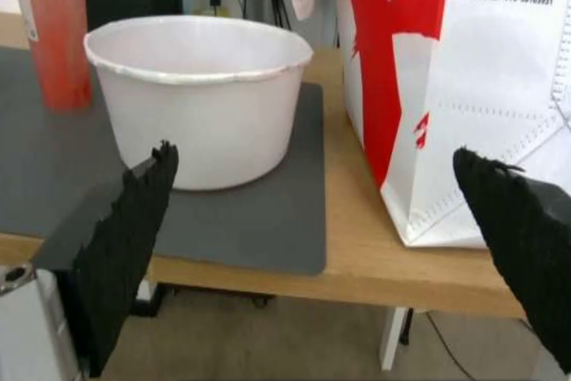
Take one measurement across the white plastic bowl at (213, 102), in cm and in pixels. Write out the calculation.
Physical size ≈ 17.7 cm
Endpoints: (106, 102), (296, 102)
Size in pixels = 296 - 106 = 190 px
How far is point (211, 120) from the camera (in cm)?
29.1
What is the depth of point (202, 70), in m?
0.471
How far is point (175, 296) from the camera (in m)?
1.261
